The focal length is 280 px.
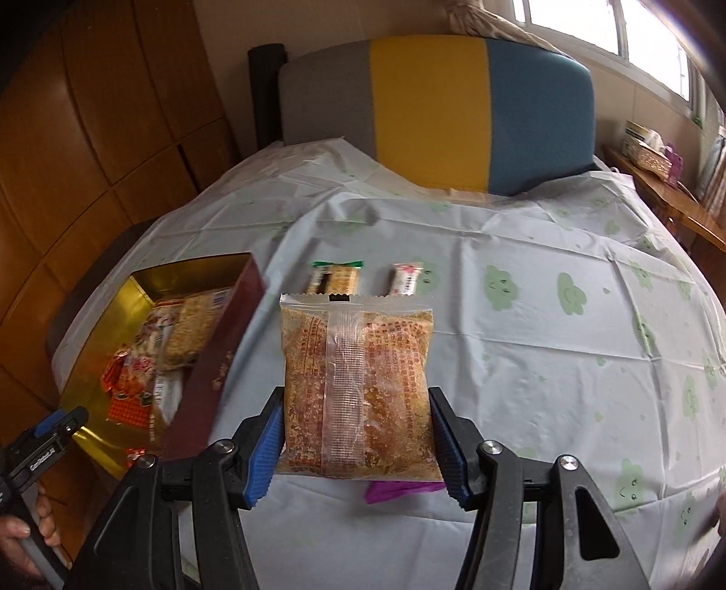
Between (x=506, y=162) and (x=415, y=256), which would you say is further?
(x=506, y=162)

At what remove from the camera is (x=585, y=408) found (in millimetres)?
180

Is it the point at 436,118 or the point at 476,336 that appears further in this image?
the point at 436,118

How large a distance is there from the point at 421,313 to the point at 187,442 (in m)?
0.208

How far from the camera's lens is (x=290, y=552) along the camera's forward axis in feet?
0.435

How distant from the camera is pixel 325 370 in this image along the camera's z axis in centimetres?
10.7

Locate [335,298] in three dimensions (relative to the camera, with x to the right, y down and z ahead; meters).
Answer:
(-0.014, 0.002, 0.136)

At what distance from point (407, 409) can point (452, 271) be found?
0.788 ft

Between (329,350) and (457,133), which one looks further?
(457,133)

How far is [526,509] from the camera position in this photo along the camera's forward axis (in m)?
0.134

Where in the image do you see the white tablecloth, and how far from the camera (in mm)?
[545, 364], 219 mm

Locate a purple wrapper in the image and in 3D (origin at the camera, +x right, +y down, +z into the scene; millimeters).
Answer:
(400, 489), at (25, 125, 148)

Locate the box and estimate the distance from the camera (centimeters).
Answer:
(213, 364), 21.7 centimeters

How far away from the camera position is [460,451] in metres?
0.073

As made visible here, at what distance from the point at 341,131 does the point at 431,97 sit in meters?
0.327

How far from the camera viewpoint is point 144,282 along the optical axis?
14.13 inches

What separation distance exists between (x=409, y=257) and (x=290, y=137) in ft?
2.858

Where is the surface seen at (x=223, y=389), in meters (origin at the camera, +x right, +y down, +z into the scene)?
(-0.133, 0.088, 0.232)

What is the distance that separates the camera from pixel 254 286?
0.291 metres

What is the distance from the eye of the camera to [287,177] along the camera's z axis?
1.820 feet
